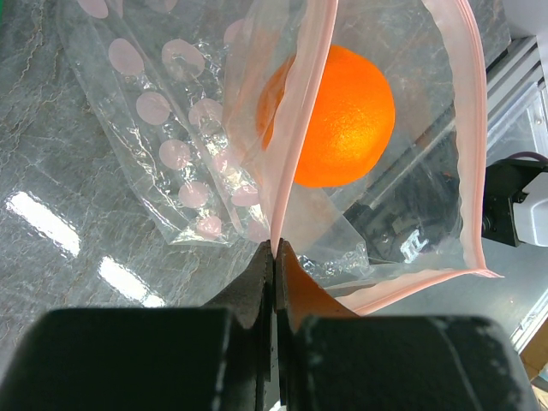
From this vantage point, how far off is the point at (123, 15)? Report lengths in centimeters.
About 26.3 cm
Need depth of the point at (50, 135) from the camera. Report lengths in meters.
About 0.259 m
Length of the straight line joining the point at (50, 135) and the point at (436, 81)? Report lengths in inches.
About 17.1 in
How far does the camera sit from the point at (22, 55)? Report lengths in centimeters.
About 24.0 cm
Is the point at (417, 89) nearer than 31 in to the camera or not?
Yes
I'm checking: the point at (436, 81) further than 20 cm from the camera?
Yes
